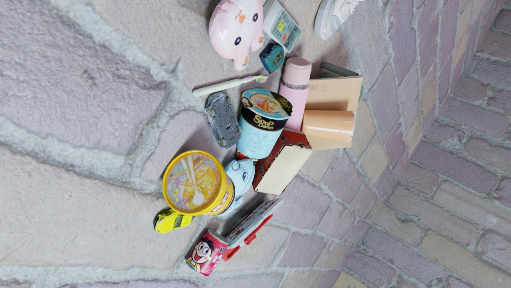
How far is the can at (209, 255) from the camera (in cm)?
87.4
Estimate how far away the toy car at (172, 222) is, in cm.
75.0
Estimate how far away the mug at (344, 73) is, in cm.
96.9
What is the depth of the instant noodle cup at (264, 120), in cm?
77.0
